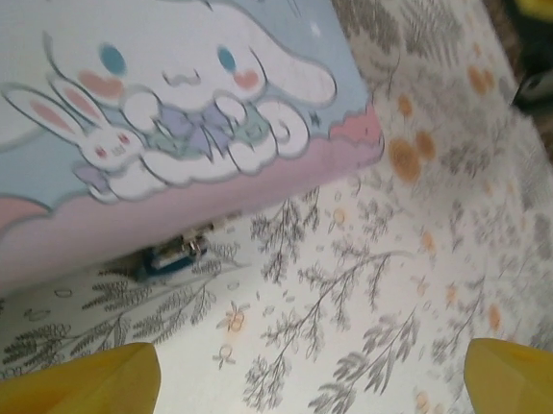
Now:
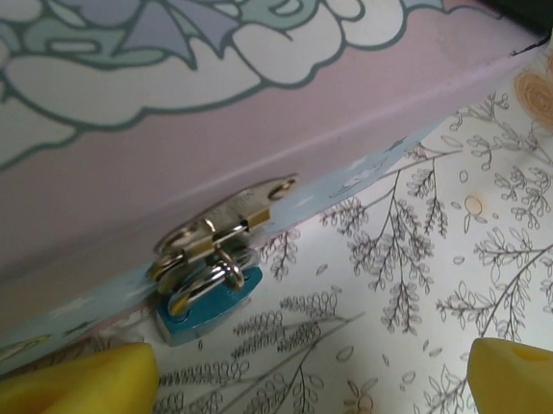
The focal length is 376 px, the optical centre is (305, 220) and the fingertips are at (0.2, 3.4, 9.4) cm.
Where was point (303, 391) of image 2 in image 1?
[202, 300]
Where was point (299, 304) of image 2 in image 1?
[212, 248]
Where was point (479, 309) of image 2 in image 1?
[324, 282]
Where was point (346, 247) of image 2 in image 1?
[249, 220]
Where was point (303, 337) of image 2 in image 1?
[209, 268]
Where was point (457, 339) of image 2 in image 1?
[305, 295]
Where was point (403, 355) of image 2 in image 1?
[269, 296]
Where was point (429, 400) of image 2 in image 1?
[278, 326]
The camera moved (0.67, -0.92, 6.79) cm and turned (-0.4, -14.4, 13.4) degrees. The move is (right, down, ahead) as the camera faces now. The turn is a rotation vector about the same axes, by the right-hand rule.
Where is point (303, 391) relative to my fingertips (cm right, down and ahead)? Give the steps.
In image 1: (202, 300)
Lens distortion: small
Without the rotation = (202, 300) rotated by (0.4, 14.4, -13.4) degrees = (318, 305)
Parallax in y = 305 − 391 = -86 px
Pixels from centre = 305 − 220 = 85 px
Depth = (focal length × move down − pixels from centre × move ahead) / parallax = (376 × (-0.92) − 85 × 6.79) / (-86) = (-345.92 − 577.15) / (-86) = -923.07 / (-86) = 10.7 cm
Right of the camera = (x − centre x) × depth / focal length = (303 − 305) × 10.7 / 376 = -0.1 cm
Down from the camera = (y − centre y) × depth / focal length = (391 − 220) × 10.7 / 376 = 4.9 cm
Offset = (right, down, depth) − fingertips = (-0.1, 4.9, 10.7) − (0.2, 3.4, 9.4) = (-0.3, 1.5, 1.3) cm
Would the fingertips close on that exact spot? no
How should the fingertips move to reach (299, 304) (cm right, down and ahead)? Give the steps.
In image 1: (212, 248)
Lens distortion: small
Without the rotation = (212, 248) rotated by (0.4, 14.4, -13.4) degrees = (316, 254)
Parallax in y = 254 − 304 = -50 px
Pixels from centre = 254 − 220 = 34 px
Depth = (focal length × move down − pixels from centre × move ahead) / parallax = (376 × (-0.92) − 34 × 6.79) / (-50) = (-345.92 − 230.86) / (-50) = -576.78 / (-50) = 11.5 cm
Right of the camera = (x − centre x) × depth / focal length = (299 − 305) × 11.5 / 376 = -0.2 cm
Down from the camera = (y − centre y) × depth / focal length = (304 − 220) × 11.5 / 376 = 2.6 cm
Offset = (right, down, depth) − fingertips = (-0.2, 2.6, 11.5) − (0.2, 3.4, 9.4) = (-0.4, -0.8, 2.1) cm
Would the fingertips close on that exact spot? no
